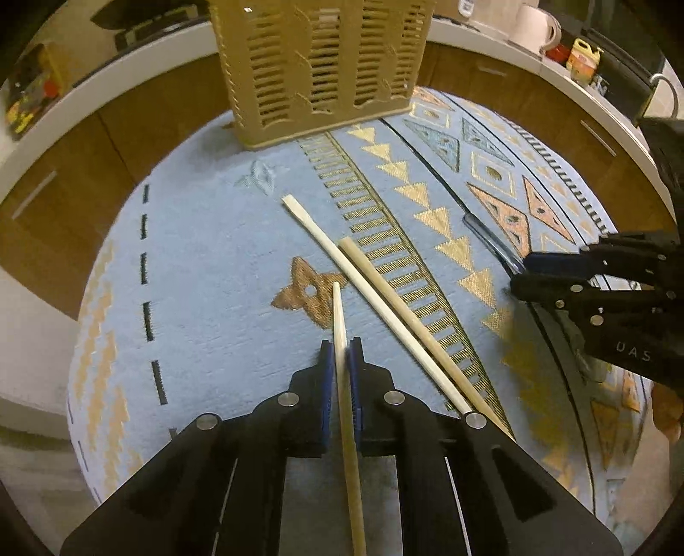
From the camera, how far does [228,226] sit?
16.1 centimetres

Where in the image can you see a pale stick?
(344, 372)

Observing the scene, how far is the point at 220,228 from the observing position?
0.160 meters

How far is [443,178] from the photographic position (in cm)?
19.0

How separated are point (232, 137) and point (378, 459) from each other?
274 millimetres

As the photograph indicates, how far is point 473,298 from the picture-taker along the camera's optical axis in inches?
5.76

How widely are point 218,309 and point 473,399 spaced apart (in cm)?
14.9

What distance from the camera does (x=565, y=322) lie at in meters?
0.141

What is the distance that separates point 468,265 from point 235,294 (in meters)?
0.144

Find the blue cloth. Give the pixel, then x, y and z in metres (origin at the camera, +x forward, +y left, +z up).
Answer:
(205,278), at (0.144, 0.082, 0.003)

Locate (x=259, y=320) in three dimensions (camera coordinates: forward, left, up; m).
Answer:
(0.136, 0.044, -0.020)

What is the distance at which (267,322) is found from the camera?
13.5 cm

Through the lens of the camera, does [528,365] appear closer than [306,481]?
No

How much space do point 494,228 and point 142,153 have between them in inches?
18.19

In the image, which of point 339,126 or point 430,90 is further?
point 430,90

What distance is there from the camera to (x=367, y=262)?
0.152 meters

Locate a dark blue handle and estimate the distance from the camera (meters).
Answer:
(492, 242), 0.165 meters

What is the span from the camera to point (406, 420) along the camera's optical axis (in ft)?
0.227

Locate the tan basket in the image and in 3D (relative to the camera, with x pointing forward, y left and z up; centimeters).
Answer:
[319, 69], at (15.2, 1.7, 16.4)

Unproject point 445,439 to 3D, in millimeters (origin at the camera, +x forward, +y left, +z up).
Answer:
(64, -31, -46)
